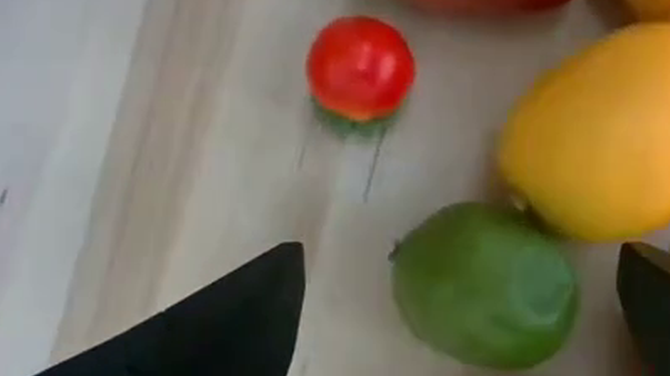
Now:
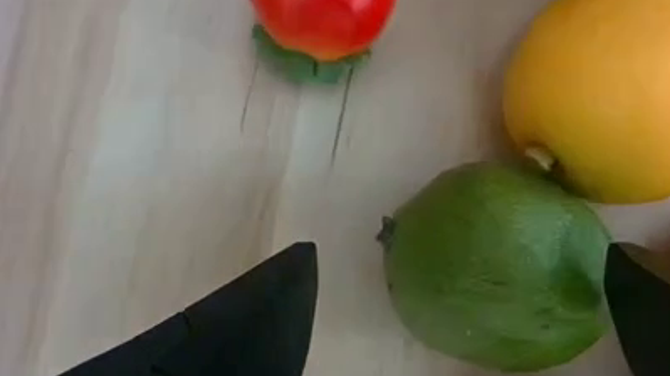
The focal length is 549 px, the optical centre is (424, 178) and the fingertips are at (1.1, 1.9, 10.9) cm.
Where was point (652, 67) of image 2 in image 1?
[613, 132]
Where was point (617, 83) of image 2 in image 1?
[583, 144]
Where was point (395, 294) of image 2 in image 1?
[401, 302]
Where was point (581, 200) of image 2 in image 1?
[553, 236]
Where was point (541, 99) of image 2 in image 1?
[518, 156]
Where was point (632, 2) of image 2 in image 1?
[594, 81]
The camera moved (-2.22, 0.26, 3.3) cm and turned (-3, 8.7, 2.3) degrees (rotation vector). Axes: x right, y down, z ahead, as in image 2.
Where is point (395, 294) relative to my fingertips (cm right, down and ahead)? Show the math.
Match in image 1: (401, 302)
Lens distortion: small
Corrected for the turn = (401, 302) rotated by (3, -8.7, -2.3) degrees = (322, 276)
Disparity in x = 322 − 395 = -73 px
Pixels from centre = 322 − 424 = -102 px
Depth = (focal length × move right − pixels from centre × move ahead) ÷ disparity = (549 × (-2.22) − (-102) × 3.3) ÷ (-73) = (-1218.78 − (-336.6)) ÷ (-73) = -882.18 ÷ (-73) = 12.1 cm
Right of the camera = (x − centre x) × depth ÷ focal length = (395 − 424) × 12.1 ÷ 549 = -0.6 cm
Down from the camera = (y − centre y) × depth ÷ focal length = (294 − 178) × 12.1 ÷ 549 = 2.6 cm
From the fingertips = (right, down, depth) − fingertips = (-0.6, 2.6, 12.1) − (1.1, 1.9, 10.9) = (-1.7, 0.7, 1.2) cm
Between the fingers? maybe
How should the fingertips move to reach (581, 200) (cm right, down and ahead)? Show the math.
Match in image 1: (553, 236)
Lens distortion: small
Corrected for the turn = (553, 236) rotated by (3, -8.7, -2.3) degrees = (469, 203)
Disparity in x = 469 − 581 = -112 px
Pixels from centre = 469 − 424 = 45 px
Depth = (focal length × move right − pixels from centre × move ahead) ÷ disparity = (549 × (-2.22) − 45 × 3.3) ÷ (-112) = (-1218.78 − 148.5) ÷ (-112) = -1367.28 ÷ (-112) = 12.2 cm
Right of the camera = (x − centre x) × depth ÷ focal length = (581 − 424) × 12.2 ÷ 549 = 3.5 cm
Down from the camera = (y − centre y) × depth ÷ focal length = (200 − 178) × 12.2 ÷ 549 = 0.5 cm
From the fingertips = (right, down, depth) − fingertips = (3.5, 0.5, 12.2) − (1.1, 1.9, 10.9) = (2.4, -1.4, 1.3) cm
Between the fingers? no
